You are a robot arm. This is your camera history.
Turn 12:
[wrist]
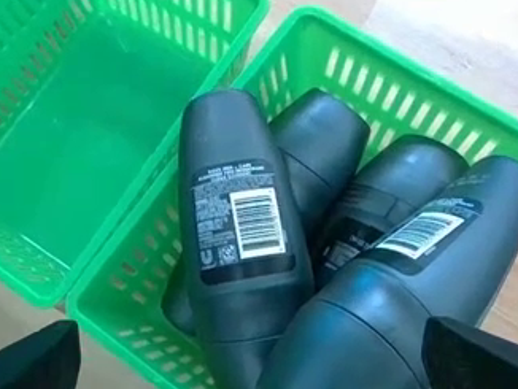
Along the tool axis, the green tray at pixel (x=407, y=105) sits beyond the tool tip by 11.7 centimeters.
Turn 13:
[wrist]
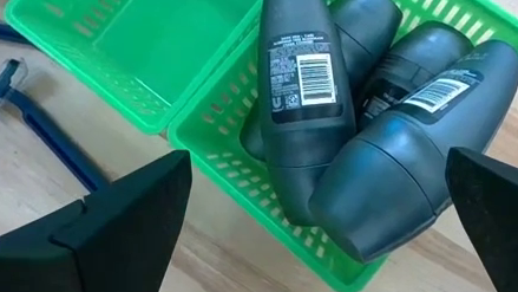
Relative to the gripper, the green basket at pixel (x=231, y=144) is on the left.
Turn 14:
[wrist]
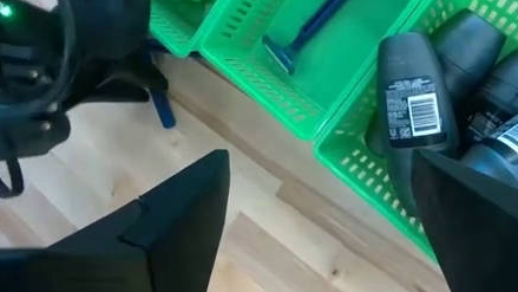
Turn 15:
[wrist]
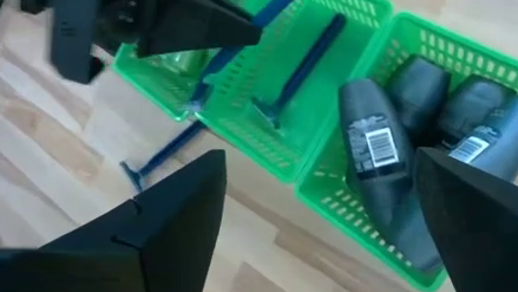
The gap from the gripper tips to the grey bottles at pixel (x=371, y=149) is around 14.2 centimeters.
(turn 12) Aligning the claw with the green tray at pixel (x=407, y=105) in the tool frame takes 6.4 centimeters to the right and 4.2 centimeters up.
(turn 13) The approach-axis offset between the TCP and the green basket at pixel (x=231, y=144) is 10.4 centimeters.
